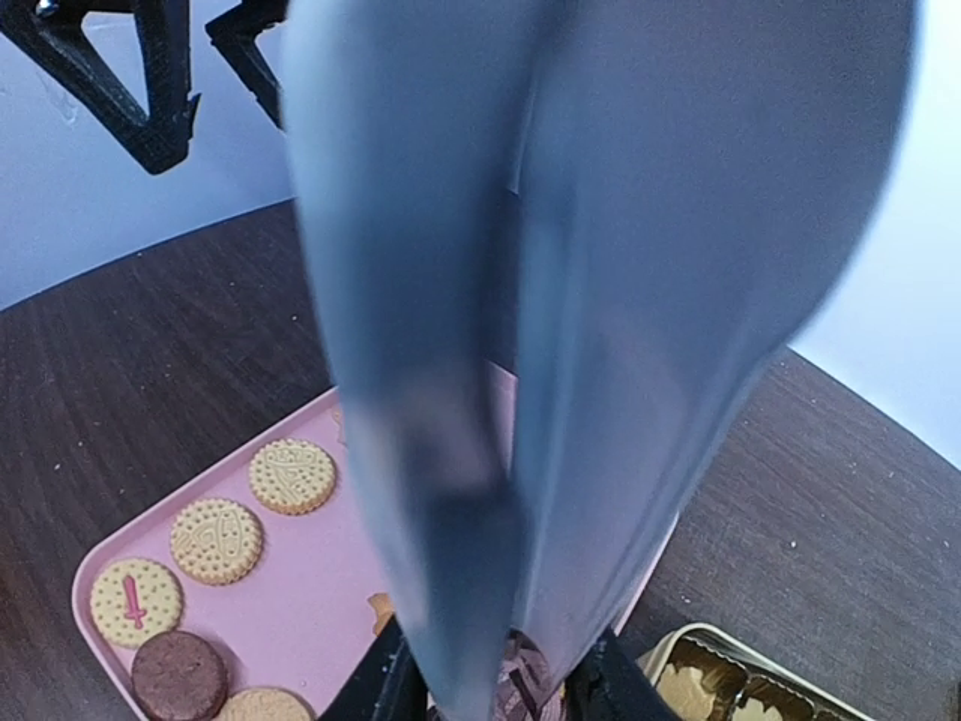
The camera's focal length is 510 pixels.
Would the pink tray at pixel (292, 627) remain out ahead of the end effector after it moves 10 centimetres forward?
no
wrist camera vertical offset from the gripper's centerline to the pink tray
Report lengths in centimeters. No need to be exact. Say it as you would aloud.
down by eleven centimetres
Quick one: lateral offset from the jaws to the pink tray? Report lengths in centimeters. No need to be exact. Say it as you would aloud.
left by nine centimetres
